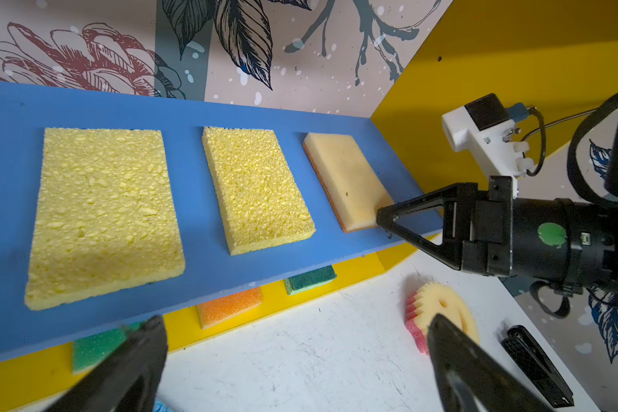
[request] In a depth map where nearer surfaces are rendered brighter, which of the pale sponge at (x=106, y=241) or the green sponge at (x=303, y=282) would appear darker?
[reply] the green sponge
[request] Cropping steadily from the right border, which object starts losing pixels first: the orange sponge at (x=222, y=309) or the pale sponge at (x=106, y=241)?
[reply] the orange sponge
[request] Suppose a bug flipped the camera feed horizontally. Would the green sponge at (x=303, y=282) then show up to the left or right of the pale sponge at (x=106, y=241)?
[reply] left
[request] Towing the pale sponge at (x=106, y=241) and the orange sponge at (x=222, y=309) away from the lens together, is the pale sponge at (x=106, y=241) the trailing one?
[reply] yes
